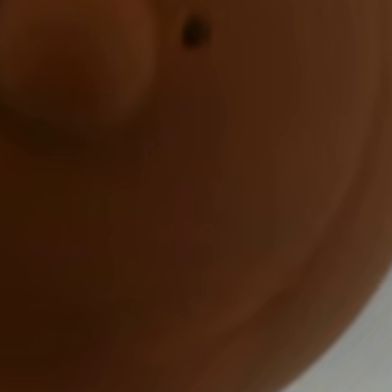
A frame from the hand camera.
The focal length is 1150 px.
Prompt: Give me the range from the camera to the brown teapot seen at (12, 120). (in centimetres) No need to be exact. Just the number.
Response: 9

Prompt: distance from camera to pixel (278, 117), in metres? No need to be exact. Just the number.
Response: 0.10

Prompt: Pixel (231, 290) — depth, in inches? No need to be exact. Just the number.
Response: 4

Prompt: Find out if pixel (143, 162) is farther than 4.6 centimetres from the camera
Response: yes

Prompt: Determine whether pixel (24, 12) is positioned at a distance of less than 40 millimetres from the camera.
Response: no

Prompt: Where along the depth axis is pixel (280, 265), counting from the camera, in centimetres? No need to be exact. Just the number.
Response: 10

